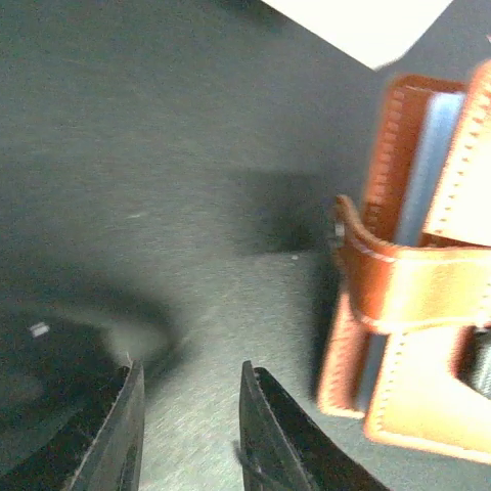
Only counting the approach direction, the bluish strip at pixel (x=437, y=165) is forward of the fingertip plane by 1.7 centimeters.
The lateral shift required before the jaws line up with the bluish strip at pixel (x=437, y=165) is 5.4 centimeters to the right.
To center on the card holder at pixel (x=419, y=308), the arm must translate right.
